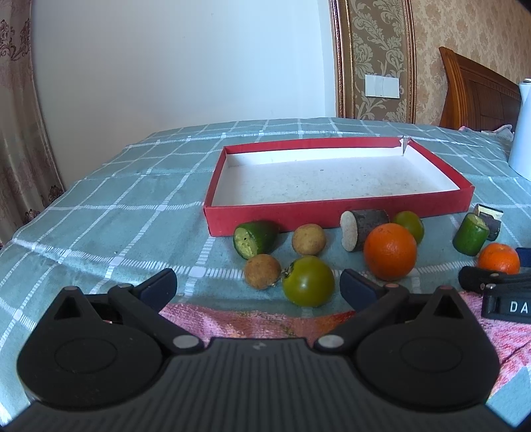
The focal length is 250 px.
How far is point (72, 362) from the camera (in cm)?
4.0
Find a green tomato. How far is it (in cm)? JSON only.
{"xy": [308, 282], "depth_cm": 15.0}
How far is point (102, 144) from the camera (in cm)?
85.7
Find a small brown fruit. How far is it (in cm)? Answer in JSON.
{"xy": [262, 270], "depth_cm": 17.2}
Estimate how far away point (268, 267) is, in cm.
17.3
